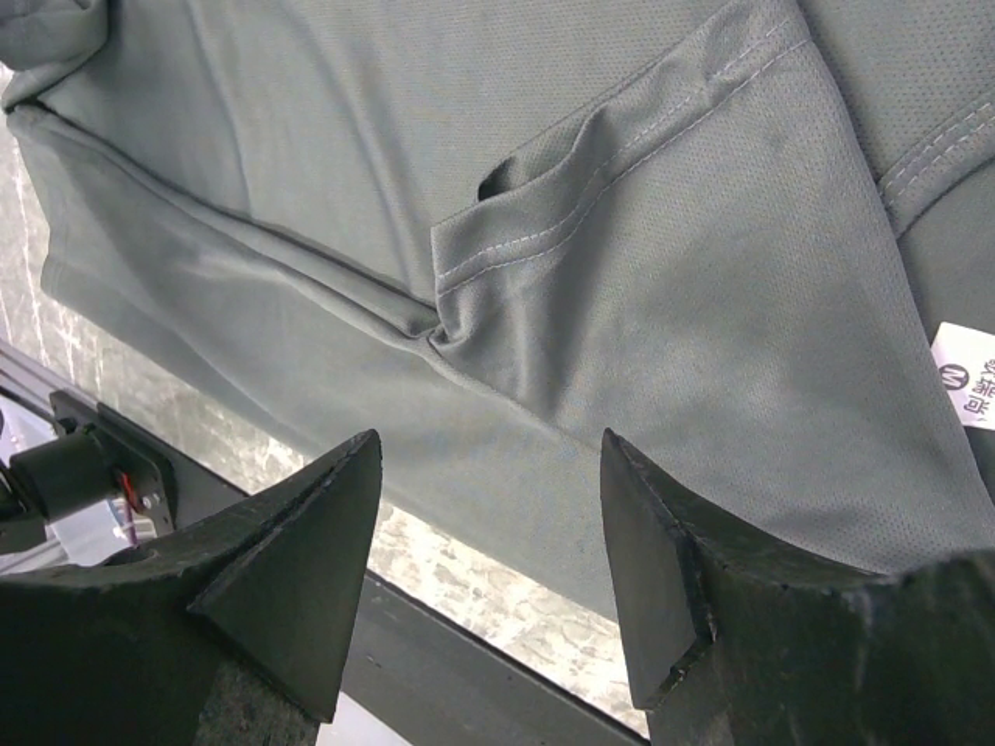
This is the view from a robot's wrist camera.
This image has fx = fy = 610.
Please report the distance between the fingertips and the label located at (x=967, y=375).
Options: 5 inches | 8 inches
5 inches
